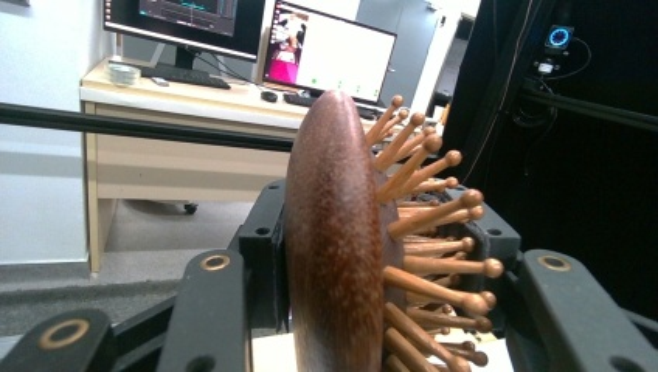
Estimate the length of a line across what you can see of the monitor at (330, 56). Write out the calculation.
True size ≈ 59.9 cm
Opposite edges: (269, 40), (385, 71)
Apparent size = √((385 − 269)² + (71 − 40)²) = 120 px
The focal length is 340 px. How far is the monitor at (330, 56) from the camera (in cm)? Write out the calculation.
Distance from the camera = focal length × true size ÷ apparent size = 340 × 59.9 ÷ 120 = 169.7 cm
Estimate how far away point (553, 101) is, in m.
1.159
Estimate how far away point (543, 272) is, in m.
0.072
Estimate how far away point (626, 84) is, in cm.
103.8
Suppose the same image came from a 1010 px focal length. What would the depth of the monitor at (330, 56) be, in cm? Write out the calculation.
Distance from the camera = focal length × true size ÷ apparent size = 1010 × 59.9 ÷ 120 = 504.2 cm
